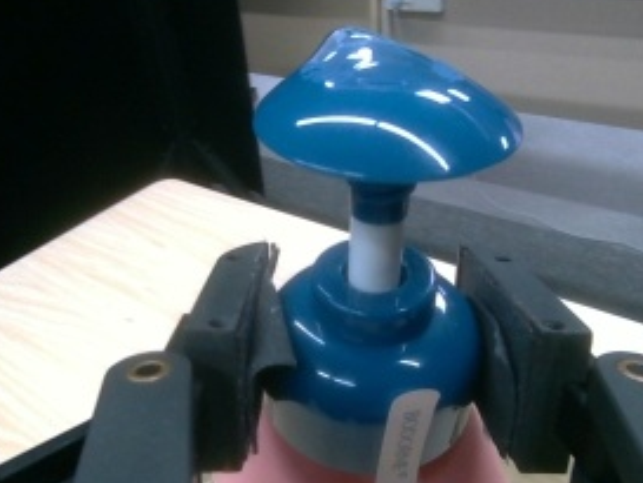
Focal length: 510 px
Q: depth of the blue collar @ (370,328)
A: about 0.075 metres
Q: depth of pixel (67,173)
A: about 1.194 metres
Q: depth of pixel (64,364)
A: about 0.411 metres
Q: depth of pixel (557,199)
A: about 1.715 metres
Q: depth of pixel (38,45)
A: about 1.054 metres
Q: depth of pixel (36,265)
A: about 0.529 metres
